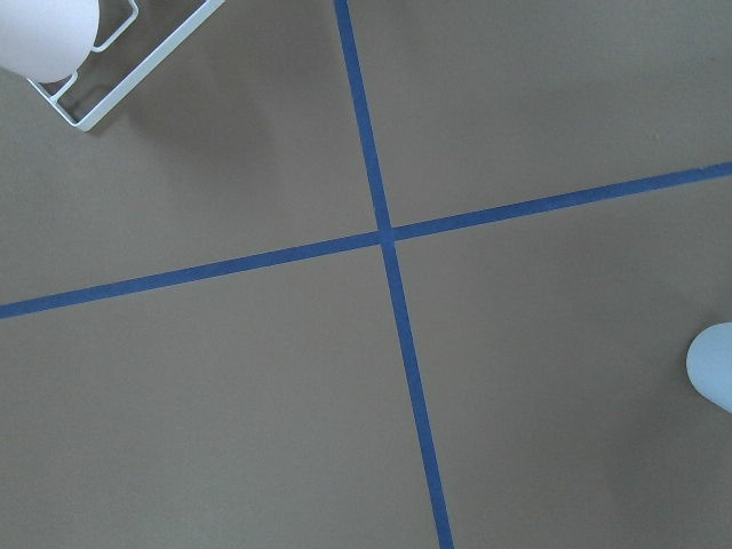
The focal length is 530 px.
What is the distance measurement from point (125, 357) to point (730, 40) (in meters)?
0.50

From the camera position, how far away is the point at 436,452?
389 mm

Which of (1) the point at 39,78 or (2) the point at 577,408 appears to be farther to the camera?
(2) the point at 577,408

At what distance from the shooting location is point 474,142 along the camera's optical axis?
0.39 meters

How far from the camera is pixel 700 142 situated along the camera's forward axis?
385mm

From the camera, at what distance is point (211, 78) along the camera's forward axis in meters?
0.39

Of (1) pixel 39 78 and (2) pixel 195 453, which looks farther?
(2) pixel 195 453

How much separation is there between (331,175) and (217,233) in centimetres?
9.4

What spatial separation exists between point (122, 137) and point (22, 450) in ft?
0.80

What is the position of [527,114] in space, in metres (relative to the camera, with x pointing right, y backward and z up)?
(0.117, -0.388, 0.119)

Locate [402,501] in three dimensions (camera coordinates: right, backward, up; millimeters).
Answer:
(26, -389, -164)

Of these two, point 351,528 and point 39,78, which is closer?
point 39,78

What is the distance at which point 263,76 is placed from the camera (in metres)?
0.39

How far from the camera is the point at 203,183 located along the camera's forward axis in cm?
39.3

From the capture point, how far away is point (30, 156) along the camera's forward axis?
39.5 cm

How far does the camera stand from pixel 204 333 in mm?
392

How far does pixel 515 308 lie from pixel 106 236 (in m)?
0.30

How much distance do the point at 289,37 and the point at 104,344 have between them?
26.5 centimetres

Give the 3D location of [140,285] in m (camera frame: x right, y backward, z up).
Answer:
(-0.167, -0.393, -0.006)

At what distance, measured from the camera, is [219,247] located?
15.44 inches

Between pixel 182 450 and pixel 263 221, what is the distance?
17.9 cm
